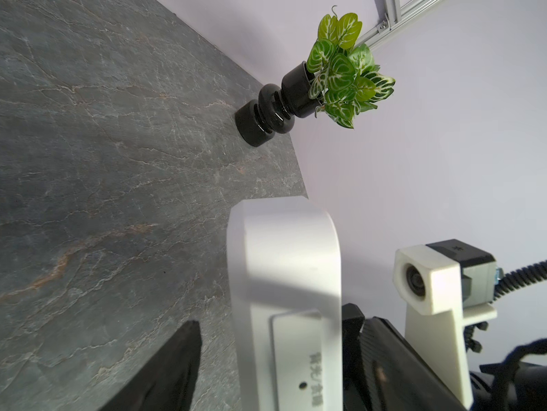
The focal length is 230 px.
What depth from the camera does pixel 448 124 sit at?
61.1 cm

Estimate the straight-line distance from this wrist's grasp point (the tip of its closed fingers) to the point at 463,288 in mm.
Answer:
92

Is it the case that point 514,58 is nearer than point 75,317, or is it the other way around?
point 75,317

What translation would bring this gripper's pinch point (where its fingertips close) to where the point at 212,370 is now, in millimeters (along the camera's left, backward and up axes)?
(78, -198, -145)

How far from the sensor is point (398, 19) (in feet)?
2.10

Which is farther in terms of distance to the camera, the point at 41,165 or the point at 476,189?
the point at 476,189

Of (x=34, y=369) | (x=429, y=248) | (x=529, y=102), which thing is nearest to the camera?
(x=429, y=248)

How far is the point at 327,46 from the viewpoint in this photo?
1.137 feet

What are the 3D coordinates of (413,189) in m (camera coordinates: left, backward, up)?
(-0.393, -0.642, 0.043)

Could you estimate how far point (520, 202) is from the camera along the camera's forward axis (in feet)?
1.78

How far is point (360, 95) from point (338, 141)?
0.34m

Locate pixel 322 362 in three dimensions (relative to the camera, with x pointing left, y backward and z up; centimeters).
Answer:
(-1.9, -9.0, -5.7)

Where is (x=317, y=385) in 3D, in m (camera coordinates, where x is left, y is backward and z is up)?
(-0.018, -0.094, -0.068)

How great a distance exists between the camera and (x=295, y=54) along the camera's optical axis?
678 mm

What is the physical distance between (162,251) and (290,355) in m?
0.24

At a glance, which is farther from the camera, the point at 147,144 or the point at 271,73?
the point at 271,73

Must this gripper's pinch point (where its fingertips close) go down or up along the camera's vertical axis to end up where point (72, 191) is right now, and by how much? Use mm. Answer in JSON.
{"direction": "up", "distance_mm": 63}

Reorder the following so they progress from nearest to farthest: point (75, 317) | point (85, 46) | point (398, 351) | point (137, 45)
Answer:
1. point (398, 351)
2. point (75, 317)
3. point (85, 46)
4. point (137, 45)

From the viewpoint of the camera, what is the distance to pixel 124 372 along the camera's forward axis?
0.22m

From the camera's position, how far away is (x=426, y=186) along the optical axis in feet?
2.06

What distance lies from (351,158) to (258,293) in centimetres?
69.2

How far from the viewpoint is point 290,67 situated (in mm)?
714

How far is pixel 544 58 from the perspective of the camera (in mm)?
528

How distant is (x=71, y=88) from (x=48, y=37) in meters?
0.06

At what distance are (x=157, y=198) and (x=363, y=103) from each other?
1.195 feet

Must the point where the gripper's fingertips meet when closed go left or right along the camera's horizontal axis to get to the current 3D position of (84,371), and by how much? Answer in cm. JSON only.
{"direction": "left", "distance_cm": 16.3}

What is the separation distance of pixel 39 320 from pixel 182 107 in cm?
32.2
